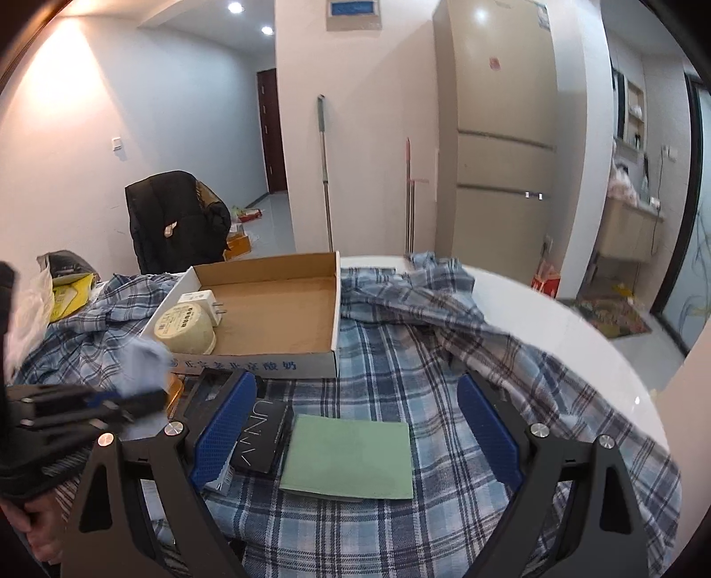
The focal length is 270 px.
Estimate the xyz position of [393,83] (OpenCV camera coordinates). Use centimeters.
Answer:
(22.1, -122.0, 119.9)

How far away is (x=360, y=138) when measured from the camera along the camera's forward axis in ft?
4.632

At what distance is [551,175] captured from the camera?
962 mm

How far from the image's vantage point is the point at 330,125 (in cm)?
138.0

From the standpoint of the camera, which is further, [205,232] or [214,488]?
[205,232]

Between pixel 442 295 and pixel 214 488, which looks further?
pixel 442 295

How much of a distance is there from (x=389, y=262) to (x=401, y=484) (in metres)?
0.347

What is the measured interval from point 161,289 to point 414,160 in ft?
4.921

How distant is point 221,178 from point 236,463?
3.375 meters

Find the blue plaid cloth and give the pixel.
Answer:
(467, 365)

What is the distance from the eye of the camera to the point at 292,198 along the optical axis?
1.654 meters

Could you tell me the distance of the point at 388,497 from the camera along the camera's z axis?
0.153 m

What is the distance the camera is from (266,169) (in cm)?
397.5

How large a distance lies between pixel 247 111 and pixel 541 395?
4.384 meters

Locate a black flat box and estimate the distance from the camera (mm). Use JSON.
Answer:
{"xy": [261, 434], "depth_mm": 188}

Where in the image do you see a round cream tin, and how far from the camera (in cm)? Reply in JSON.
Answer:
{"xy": [186, 328], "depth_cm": 24.8}

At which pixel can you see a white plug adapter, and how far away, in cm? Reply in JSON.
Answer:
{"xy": [209, 299], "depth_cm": 30.6}

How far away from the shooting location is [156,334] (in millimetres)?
240

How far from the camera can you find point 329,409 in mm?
224

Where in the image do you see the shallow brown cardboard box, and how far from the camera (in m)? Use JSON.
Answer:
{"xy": [266, 311], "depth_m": 0.341}

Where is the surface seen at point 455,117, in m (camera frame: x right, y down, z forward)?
(0.441, -0.786, 0.947)

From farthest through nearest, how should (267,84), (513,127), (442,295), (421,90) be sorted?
(267,84) → (421,90) → (513,127) → (442,295)
